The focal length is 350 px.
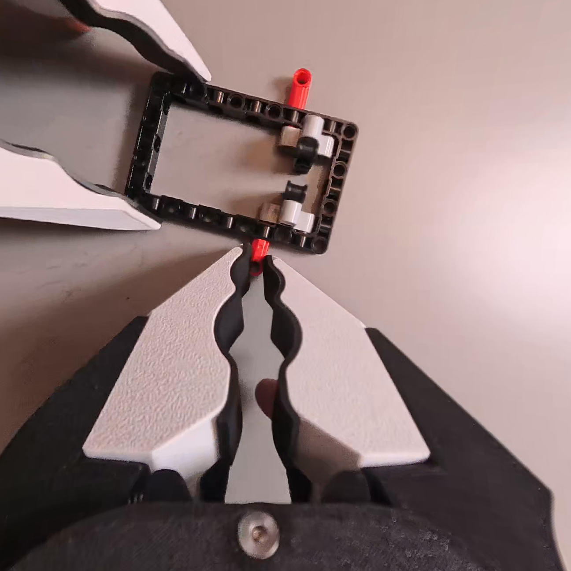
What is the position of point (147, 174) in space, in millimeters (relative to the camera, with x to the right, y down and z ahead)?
(-60, -48, 148)

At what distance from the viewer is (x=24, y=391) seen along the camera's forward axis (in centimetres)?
15.2

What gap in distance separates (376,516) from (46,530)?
0.161 feet

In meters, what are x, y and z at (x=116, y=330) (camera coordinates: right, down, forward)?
(-0.077, 0.020, 0.155)

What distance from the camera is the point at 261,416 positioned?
0.536 feet

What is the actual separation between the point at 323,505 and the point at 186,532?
0.020 metres

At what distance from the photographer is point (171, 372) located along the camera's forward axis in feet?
0.255

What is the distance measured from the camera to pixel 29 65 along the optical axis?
14.4cm

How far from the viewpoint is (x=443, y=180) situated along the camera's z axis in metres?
0.163

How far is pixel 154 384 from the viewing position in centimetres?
7.5

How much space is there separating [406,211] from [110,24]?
132 mm

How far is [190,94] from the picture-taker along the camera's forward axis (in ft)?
0.475

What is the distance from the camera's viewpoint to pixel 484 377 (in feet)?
0.561

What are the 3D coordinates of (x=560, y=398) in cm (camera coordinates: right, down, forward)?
(12.6, 5.2, 17.5)

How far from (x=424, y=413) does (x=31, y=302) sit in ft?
0.532

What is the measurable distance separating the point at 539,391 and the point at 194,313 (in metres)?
0.167

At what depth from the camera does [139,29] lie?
113 millimetres
